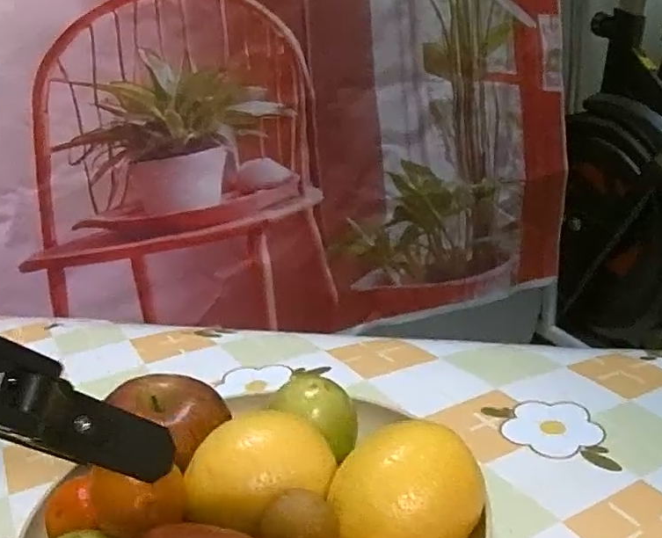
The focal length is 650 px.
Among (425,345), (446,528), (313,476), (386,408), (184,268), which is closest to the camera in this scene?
(446,528)

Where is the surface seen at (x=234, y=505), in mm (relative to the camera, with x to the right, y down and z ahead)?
(-36, 85, 227)

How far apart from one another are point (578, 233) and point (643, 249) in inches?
6.32

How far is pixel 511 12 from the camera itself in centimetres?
107.8

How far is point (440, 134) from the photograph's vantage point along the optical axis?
1.091 m

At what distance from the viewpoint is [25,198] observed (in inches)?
33.00

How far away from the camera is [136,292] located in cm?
94.8

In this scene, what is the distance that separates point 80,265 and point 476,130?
0.685 m

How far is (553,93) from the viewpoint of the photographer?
3.792 feet

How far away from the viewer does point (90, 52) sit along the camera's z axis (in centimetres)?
82.5

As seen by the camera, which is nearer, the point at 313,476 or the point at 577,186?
the point at 313,476

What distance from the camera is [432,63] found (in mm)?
1049

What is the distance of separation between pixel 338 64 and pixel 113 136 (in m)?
0.353

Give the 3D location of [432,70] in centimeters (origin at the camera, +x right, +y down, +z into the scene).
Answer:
(16.5, -33.5, 105.2)

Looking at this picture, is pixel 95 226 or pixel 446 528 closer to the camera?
pixel 446 528

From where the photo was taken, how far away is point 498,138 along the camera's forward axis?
1.137m

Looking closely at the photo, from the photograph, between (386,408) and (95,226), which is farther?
(95,226)

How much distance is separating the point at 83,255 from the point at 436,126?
0.599 metres

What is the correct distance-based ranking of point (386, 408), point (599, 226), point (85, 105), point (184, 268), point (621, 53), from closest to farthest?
1. point (386, 408)
2. point (85, 105)
3. point (184, 268)
4. point (621, 53)
5. point (599, 226)

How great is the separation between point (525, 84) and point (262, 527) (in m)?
1.079

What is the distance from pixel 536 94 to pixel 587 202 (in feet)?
0.855

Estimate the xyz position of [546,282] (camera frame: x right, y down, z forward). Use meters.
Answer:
(0.433, 0.015, 1.284)

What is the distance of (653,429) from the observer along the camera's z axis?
31.6 centimetres
